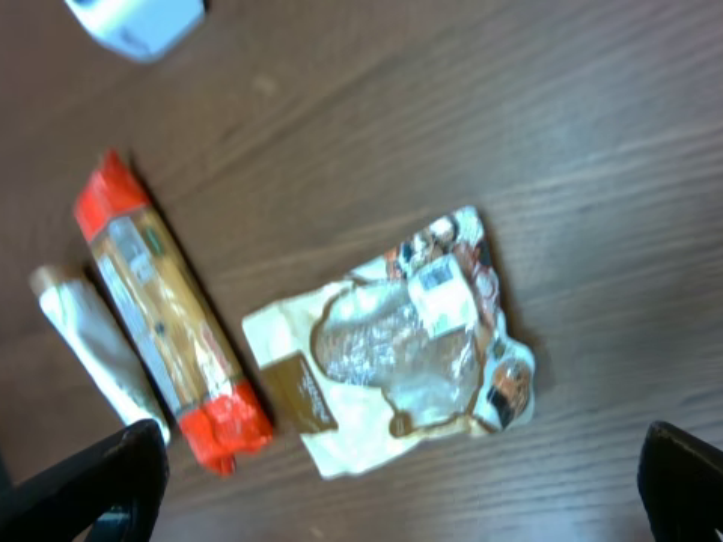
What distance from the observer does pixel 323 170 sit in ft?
1.32

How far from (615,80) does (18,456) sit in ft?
2.51

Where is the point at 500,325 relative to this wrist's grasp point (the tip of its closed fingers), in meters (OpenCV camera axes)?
(0.085, 0.002, 0.223)

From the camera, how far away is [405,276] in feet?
1.15

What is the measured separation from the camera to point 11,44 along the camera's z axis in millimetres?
561

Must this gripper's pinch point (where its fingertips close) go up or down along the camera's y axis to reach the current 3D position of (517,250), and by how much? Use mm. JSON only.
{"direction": "up", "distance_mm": 49}

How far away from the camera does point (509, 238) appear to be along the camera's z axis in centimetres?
34.0

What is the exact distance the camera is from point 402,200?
1.225ft

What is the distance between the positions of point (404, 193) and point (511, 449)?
0.21 m

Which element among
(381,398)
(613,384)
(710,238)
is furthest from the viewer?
(381,398)

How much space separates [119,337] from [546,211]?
428 mm

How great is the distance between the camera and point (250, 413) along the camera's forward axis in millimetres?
433

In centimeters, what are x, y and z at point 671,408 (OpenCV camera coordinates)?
(20.3, 9.0, 30.3)

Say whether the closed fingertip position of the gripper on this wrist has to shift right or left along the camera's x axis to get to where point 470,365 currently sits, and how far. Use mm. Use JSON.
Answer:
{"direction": "right", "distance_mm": 67}

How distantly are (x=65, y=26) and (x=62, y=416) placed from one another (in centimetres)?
42.8

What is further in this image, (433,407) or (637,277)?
(433,407)

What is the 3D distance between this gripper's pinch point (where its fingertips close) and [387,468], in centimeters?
33.6

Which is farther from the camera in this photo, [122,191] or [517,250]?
[122,191]

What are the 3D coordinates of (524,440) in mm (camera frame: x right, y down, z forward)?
(120, 124, 350)

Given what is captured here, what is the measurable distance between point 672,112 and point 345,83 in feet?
0.76

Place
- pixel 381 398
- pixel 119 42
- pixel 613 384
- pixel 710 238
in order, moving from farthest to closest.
pixel 119 42 > pixel 381 398 > pixel 613 384 > pixel 710 238

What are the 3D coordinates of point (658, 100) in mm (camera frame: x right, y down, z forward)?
(186, -107, 289)

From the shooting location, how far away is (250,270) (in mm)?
446

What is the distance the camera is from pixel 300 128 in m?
0.41

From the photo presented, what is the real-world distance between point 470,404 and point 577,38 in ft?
0.83

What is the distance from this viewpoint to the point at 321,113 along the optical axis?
0.40 m

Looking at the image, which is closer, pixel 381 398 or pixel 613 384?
pixel 613 384
